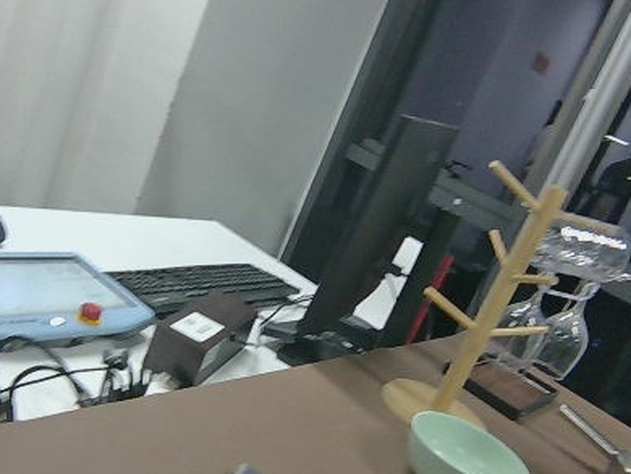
- the depth at point <138, 351>? Tell me briefly.
- It's about 0.886 m away.
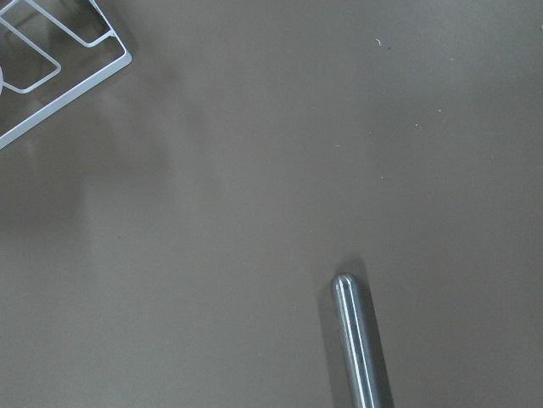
- the depth at point <323, 388>? Tell me briefly.
- It's about 0.345 m away.
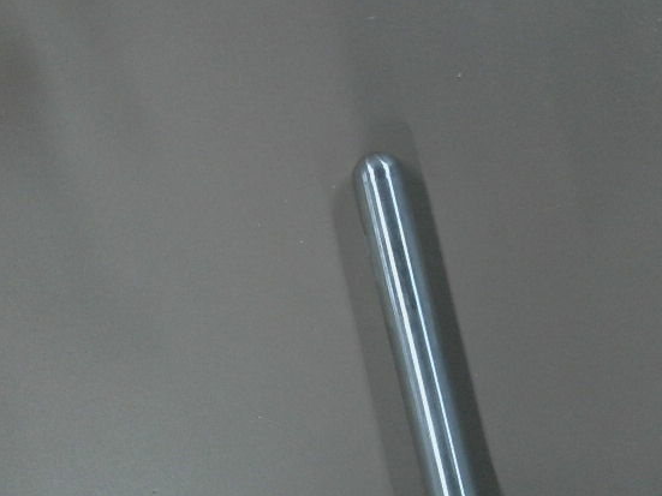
- the depth at point <37, 405>? Tell me briefly.
- It's about 0.264 m away.
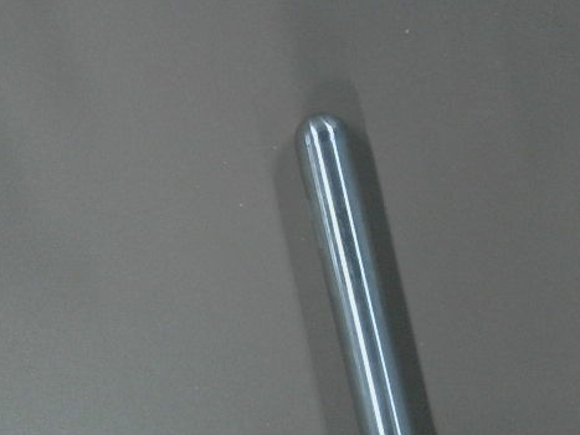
- the depth at point <214, 364>? Tell me briefly.
- It's about 0.271 m away.
